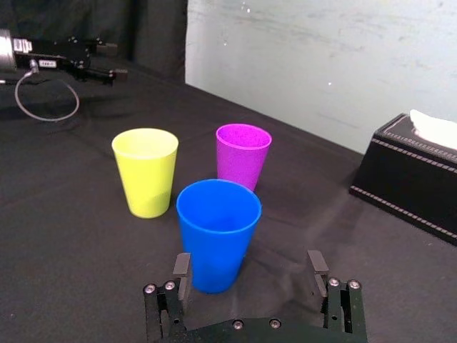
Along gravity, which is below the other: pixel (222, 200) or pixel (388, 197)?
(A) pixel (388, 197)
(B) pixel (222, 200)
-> A
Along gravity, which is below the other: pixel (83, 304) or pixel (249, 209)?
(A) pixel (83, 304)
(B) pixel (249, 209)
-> A
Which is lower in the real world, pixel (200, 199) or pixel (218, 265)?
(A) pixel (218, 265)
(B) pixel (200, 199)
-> A
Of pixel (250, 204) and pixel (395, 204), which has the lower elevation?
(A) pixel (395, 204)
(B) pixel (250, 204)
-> A
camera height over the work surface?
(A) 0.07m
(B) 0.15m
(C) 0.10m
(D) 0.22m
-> D
